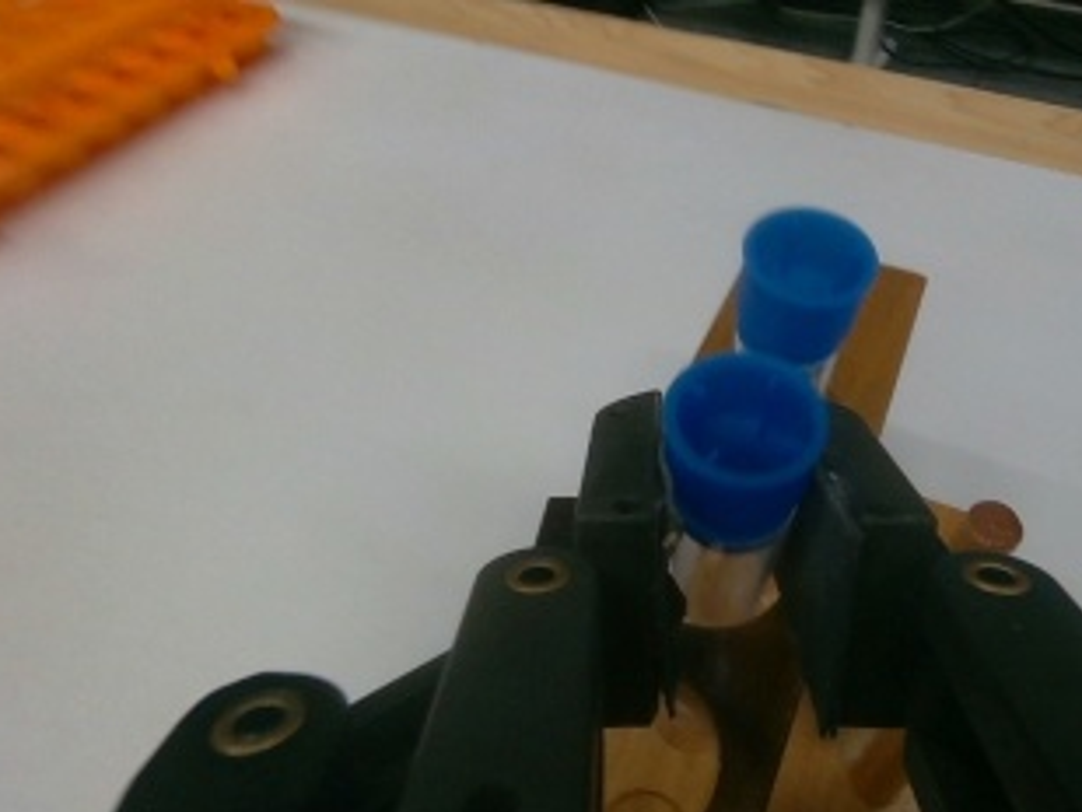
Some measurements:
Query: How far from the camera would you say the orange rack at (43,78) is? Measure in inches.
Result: 11.9
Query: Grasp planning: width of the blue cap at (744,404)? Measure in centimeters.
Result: 1.6
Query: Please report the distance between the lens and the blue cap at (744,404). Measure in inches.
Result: 3.2
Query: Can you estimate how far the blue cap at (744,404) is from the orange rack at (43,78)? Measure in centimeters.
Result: 35.9
